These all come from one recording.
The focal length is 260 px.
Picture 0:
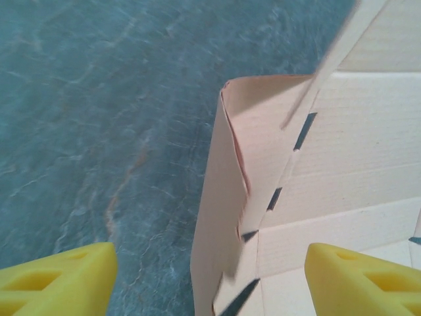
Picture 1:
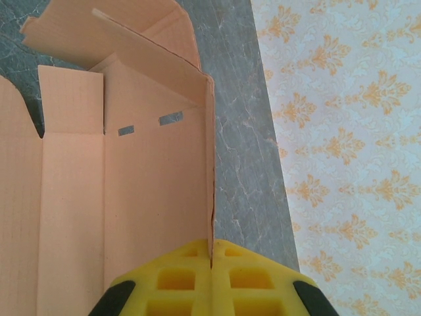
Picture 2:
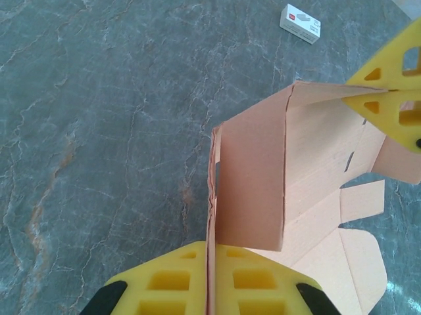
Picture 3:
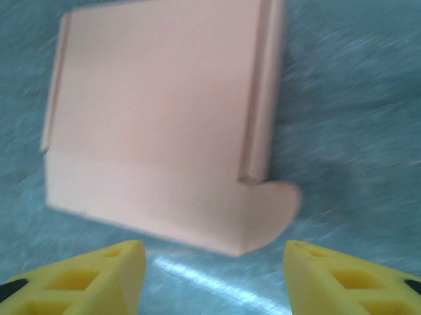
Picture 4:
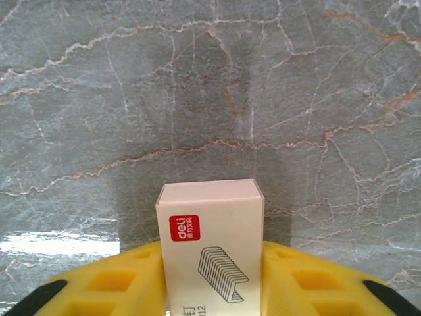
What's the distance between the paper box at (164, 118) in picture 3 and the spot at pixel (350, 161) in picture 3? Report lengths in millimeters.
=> I get 107 millimeters.
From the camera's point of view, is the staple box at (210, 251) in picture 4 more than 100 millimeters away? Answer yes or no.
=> No
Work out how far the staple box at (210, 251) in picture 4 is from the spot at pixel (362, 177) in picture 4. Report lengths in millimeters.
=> Just about 58 millimeters.
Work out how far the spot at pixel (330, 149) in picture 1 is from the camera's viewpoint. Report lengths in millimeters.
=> Around 417 millimeters.
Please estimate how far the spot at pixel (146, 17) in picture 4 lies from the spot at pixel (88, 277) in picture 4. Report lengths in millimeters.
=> Around 72 millimeters.
